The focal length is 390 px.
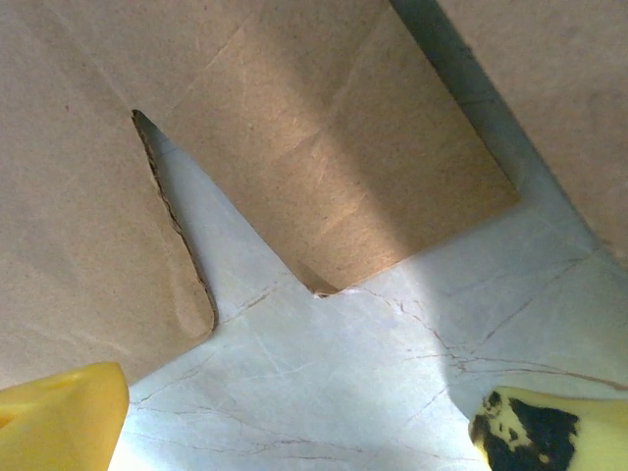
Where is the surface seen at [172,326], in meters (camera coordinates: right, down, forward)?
(-0.032, 0.021, 0.091)

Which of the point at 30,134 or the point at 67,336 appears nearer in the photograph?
the point at 30,134

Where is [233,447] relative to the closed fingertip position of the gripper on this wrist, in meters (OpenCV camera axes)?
(-0.022, 0.021, 0.010)

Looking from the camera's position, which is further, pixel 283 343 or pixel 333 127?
pixel 283 343

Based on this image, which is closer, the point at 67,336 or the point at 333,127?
the point at 333,127

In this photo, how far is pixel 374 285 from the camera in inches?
2.77

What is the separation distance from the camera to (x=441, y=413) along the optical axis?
78 mm

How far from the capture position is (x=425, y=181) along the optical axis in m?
0.060

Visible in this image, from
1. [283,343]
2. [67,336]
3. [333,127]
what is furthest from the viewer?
[67,336]

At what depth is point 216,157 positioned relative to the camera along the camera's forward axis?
6.9 centimetres

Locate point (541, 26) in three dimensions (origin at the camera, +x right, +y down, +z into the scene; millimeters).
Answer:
(29, -26, 47)

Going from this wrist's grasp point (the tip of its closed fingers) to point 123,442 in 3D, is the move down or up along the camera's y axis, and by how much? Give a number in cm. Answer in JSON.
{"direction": "down", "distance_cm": 2.8}

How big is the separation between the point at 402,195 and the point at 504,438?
47mm

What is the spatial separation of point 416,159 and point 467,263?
1.9 cm

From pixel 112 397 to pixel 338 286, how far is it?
6.0 cm

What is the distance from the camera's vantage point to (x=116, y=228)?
3.28 inches

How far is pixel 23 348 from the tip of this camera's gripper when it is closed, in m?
0.089

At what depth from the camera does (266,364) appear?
0.284ft

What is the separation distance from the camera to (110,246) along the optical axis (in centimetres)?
8.6

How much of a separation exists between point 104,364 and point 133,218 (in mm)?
35

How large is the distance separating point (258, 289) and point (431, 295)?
0.034 meters

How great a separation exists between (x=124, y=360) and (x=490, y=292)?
0.297ft

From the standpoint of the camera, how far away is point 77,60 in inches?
2.73

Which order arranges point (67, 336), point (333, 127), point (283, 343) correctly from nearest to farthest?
1. point (333, 127)
2. point (283, 343)
3. point (67, 336)

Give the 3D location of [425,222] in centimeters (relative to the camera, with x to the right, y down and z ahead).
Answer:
(1.9, -0.2, 6.3)

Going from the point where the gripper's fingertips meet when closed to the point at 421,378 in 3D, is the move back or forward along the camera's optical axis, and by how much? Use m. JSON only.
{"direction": "back", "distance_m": 0.017}

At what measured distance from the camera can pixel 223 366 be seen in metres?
0.091
